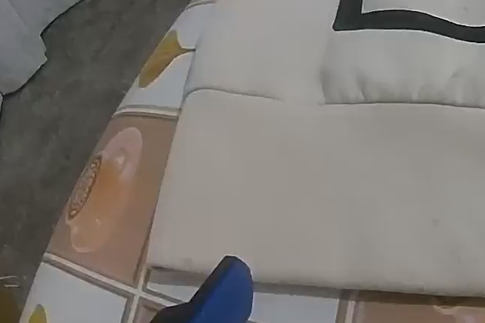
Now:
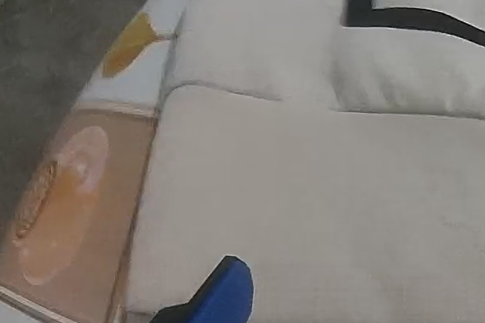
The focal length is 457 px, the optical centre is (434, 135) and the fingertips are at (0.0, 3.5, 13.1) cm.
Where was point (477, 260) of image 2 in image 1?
[430, 229]
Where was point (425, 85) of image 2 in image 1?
[398, 77]
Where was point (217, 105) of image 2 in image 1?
[224, 105]
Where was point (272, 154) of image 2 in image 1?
[266, 144]
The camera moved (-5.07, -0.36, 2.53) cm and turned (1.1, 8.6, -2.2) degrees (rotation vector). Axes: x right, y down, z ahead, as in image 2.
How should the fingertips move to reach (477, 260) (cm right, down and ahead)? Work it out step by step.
Same point in image 1: (430, 229)
Lens distortion: small
Without the rotation = (430, 229) rotated by (-1.1, -8.6, 2.2) degrees = (357, 238)
Disparity in x = 357 - 477 = -120 px
Pixels from centre = 357 - 434 = -77 px
Depth = (focal length * move right - pixels from centre * move ahead) / disparity = (457 * (-5.07) - (-77) * 2.53) / (-120) = (-2316.99 - (-194.81)) / (-120) = -2122.18 / (-120) = 17.7 cm
Right of the camera ~ 1.7 cm
Down from the camera ~ 5.0 cm
Offset = (right, down, depth) - fingertips = (1.7, 5.0, 17.7) - (0.0, 3.5, 13.1) = (1.7, 1.5, 4.6) cm
Would the fingertips close on that exact spot? no
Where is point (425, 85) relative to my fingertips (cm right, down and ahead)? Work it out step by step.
Same point in image 1: (398, 77)
Lens distortion: small
Without the rotation = (398, 77) rotated by (-1.1, -8.6, 2.2) degrees = (330, 82)
Disparity in x = 330 - 425 = -95 px
Pixels from centre = 330 - 434 = -104 px
Depth = (focal length * move right - pixels from centre * move ahead) / disparity = (457 * (-5.07) - (-104) * 2.53) / (-95) = (-2316.99 - (-263.12)) / (-95) = -2053.87 / (-95) = 21.6 cm
Right of the camera = (x - centre x) * depth / focal length = (425 - 434) * 21.6 / 457 = -0.4 cm
Down from the camera = (y - centre y) * depth / focal length = (85 - 135) * 21.6 / 457 = -2.4 cm
Offset = (right, down, depth) - fingertips = (-0.4, -2.4, 21.6) - (0.0, 3.5, 13.1) = (-0.4, -5.9, 8.5) cm
Would the fingertips close on that exact spot? no
